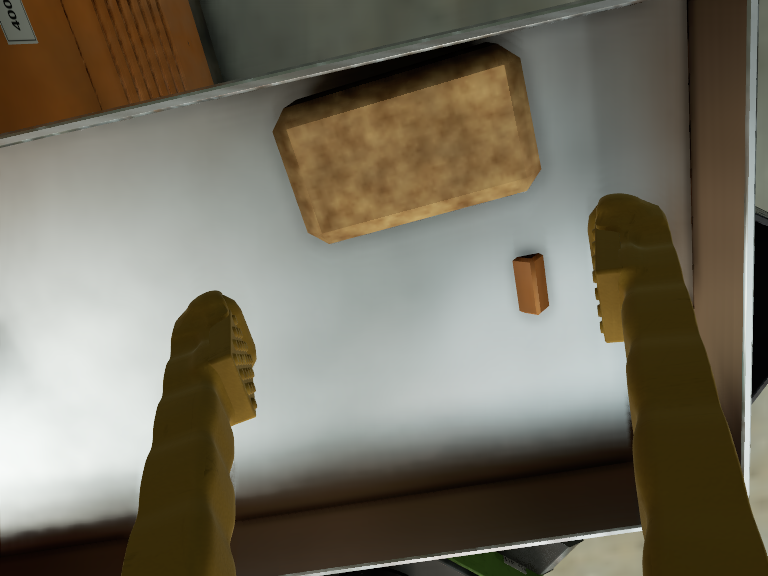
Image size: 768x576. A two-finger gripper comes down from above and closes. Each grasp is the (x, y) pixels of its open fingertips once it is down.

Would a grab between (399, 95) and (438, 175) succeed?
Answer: No

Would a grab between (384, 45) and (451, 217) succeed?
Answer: Yes

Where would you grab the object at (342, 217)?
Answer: [[380, 42], [430, 227]]

